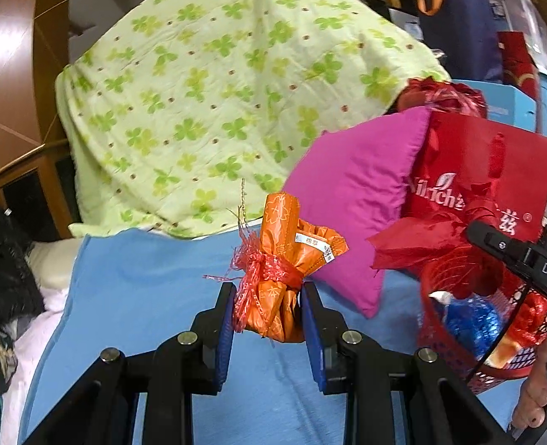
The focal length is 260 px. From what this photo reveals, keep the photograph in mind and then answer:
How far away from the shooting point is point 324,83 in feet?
2.272

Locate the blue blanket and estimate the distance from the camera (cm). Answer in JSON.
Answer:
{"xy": [132, 283], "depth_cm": 57.7}

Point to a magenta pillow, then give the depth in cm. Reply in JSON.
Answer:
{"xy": [353, 196], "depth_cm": 43.8}

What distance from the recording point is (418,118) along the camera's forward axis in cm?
39.3

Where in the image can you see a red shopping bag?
(488, 170)

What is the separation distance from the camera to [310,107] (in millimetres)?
762

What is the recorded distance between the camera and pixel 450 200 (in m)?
0.381

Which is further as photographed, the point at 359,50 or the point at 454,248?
the point at 359,50

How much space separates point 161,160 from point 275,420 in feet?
3.087

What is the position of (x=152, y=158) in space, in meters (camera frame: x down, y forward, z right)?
(-0.254, 0.913, -0.475)

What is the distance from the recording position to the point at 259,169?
3.224 feet

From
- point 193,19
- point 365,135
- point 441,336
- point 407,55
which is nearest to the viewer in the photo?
point 441,336

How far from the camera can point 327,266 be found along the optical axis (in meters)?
0.461

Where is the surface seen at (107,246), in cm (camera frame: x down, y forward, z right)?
(6.9, 63.9, -48.2)

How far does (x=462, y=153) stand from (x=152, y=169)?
960 millimetres

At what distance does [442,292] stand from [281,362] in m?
0.256

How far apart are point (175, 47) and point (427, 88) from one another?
946 mm

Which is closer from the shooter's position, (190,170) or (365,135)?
(365,135)

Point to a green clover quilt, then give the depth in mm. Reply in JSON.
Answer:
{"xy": [224, 91], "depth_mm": 940}

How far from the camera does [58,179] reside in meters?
0.764

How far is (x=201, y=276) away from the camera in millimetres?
594
